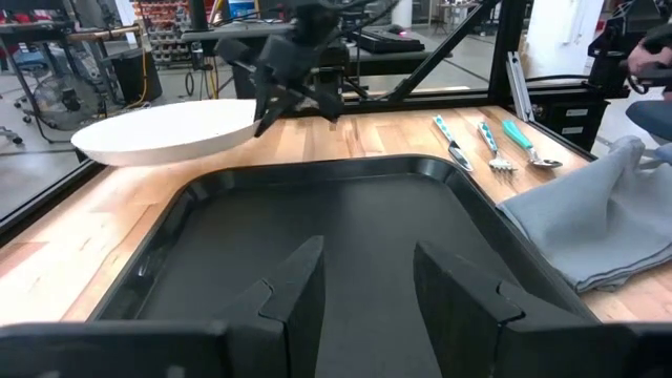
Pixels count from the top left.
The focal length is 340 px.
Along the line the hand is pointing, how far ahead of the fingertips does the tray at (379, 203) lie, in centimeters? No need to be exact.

27 centimeters.

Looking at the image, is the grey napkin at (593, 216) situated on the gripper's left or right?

Right.

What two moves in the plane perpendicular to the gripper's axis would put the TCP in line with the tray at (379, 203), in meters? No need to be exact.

Right: 0.04 meters, down: 0.09 meters.

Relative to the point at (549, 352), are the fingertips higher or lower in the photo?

Higher.

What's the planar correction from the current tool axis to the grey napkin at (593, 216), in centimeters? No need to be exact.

Right: 22 centimeters, down: 7 centimeters.

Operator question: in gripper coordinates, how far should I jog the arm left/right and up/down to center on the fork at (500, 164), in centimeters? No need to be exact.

Right: 22 centimeters, down: 7 centimeters.

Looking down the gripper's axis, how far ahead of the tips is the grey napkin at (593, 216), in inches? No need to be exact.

7 inches.

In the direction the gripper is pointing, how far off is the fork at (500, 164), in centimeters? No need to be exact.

37 centimeters.

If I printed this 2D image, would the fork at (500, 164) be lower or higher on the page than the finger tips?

Higher.

